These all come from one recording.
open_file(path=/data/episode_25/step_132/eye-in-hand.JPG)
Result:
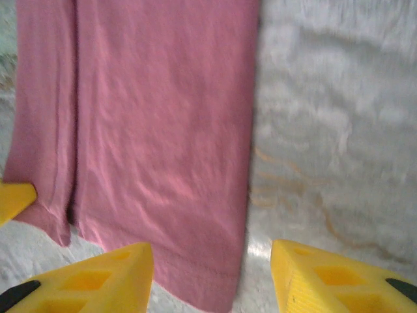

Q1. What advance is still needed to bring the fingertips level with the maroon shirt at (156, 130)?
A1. 2.8 in

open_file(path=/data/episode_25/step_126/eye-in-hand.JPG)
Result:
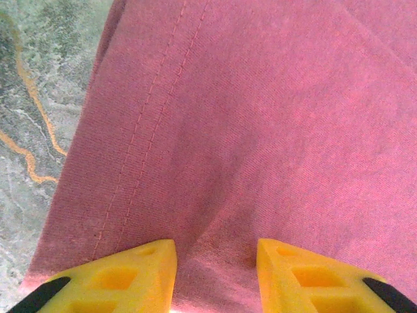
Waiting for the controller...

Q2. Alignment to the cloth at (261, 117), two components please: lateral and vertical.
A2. Right 0.6 in; up 1.8 in

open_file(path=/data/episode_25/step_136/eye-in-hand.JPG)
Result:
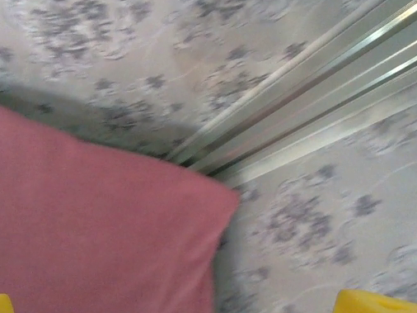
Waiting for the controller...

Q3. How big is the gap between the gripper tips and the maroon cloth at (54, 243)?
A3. 5.1 in

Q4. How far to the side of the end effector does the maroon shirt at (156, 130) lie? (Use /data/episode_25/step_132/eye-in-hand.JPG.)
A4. Left 1.2 in

